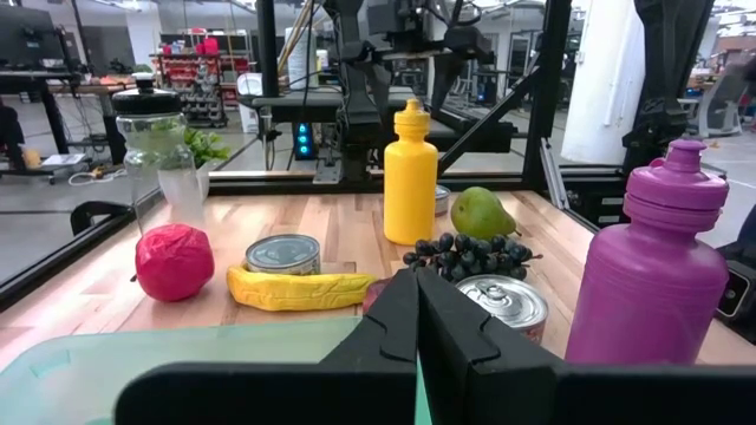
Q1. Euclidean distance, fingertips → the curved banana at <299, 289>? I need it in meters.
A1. About 0.295 m

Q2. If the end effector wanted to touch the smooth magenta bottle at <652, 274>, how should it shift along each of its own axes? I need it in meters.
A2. Right: 0.143 m; down: 0.049 m; forward: 0.094 m

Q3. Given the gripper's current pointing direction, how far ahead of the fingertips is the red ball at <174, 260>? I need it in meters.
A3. About 0.244 m

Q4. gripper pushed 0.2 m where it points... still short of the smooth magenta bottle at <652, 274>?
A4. No

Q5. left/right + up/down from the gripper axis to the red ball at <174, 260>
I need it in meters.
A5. Left: 0.218 m; down: 0.115 m

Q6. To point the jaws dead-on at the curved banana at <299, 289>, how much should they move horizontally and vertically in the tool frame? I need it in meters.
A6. Left: 0.094 m; down: 0.145 m

